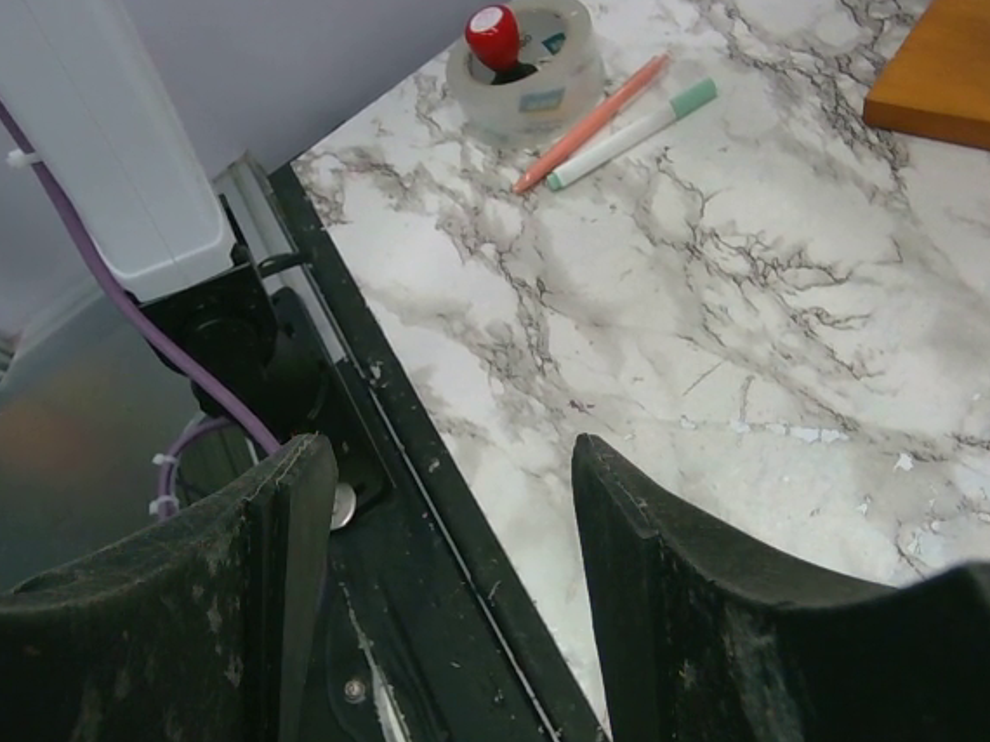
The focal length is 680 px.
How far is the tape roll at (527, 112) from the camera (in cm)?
45.6
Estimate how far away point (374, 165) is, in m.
0.55
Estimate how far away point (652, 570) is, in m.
0.08
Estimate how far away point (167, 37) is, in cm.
52.9
